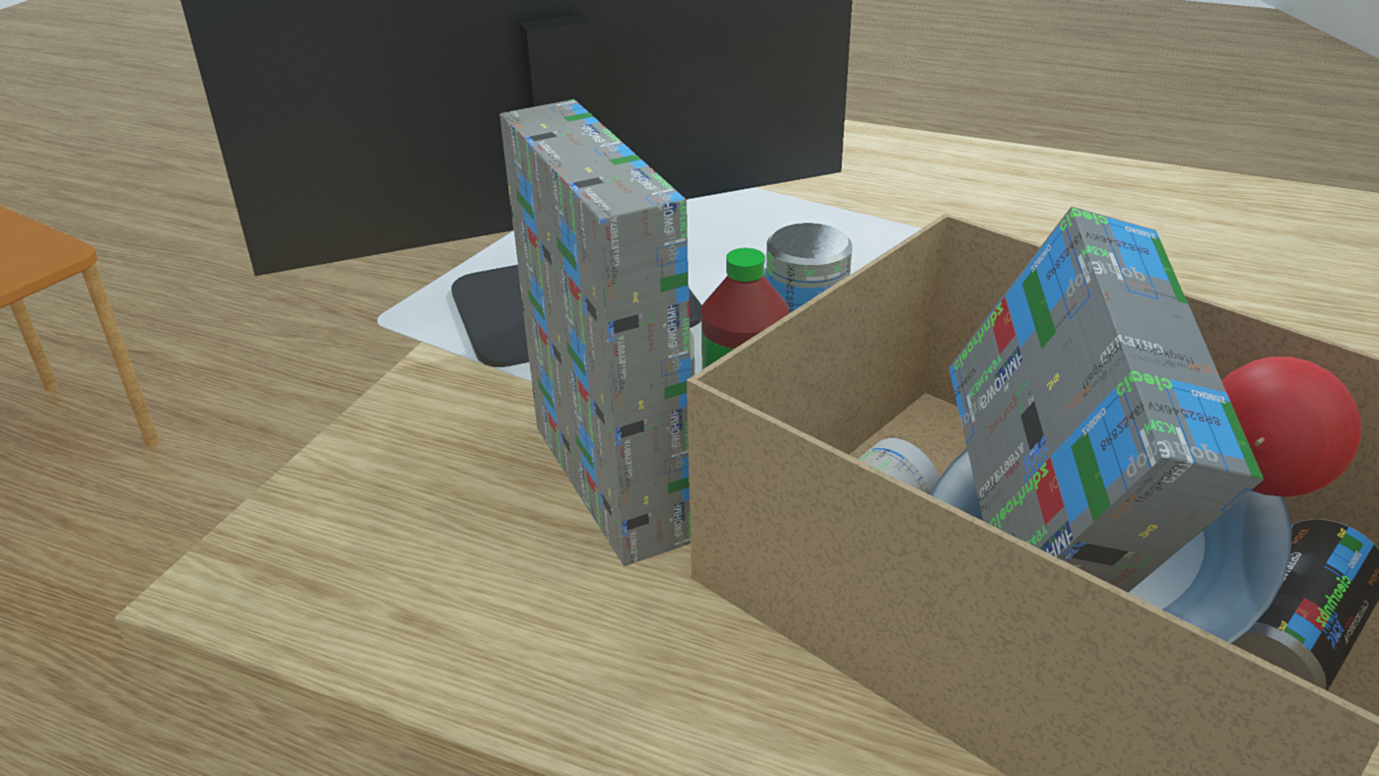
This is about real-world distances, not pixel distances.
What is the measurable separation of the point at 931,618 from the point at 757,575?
0.135m

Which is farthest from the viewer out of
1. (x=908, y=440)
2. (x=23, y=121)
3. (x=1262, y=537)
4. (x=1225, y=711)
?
(x=23, y=121)

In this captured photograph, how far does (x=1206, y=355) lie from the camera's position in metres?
0.642

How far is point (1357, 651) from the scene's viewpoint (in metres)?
0.736

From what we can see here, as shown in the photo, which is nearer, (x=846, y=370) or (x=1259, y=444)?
(x=1259, y=444)

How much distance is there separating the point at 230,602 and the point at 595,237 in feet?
1.230

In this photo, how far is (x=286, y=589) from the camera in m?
0.805

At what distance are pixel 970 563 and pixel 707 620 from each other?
0.223m

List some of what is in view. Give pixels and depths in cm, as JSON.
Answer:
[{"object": "can", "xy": [1318, 602], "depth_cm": 67.6}, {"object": "box", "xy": [1099, 406], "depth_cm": 62.9}]

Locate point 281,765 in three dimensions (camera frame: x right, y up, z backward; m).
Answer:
(-0.626, -0.580, -1.755)

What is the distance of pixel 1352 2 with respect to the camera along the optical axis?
169.31 inches

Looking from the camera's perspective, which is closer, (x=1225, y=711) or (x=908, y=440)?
(x=1225, y=711)

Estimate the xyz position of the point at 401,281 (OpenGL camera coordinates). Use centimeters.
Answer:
(-75.1, 27.9, -298.2)

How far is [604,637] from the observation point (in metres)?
0.763

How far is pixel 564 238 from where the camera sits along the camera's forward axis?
2.404 feet

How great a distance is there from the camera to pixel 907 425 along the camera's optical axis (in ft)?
3.088

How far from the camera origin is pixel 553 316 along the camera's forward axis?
81.0 centimetres

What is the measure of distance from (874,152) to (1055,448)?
0.810m
